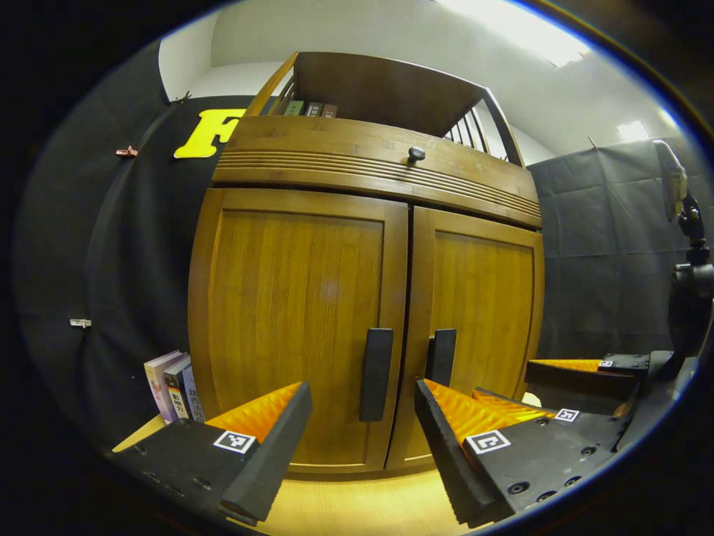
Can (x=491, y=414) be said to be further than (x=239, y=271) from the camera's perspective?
No

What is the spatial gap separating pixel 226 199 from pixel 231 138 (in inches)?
5.08

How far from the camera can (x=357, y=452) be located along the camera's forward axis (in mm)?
262

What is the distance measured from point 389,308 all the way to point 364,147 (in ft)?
0.87

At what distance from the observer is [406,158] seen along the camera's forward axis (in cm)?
32.1

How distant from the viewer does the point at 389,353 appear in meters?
0.25

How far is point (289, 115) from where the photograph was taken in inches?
11.90

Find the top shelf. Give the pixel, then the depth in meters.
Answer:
(375, 91), 0.554 meters

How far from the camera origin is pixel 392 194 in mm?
308

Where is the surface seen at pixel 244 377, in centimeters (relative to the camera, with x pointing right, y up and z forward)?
(-14.5, -15.7, 25.0)

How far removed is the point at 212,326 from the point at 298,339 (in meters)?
0.11

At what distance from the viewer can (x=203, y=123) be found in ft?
2.13

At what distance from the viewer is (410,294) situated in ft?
0.97

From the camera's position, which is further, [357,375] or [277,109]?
[277,109]

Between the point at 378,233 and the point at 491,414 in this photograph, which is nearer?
the point at 491,414

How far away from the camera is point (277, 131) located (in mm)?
294

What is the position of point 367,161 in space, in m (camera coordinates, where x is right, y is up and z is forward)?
(0.014, 0.172, 0.309)

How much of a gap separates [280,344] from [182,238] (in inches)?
25.28
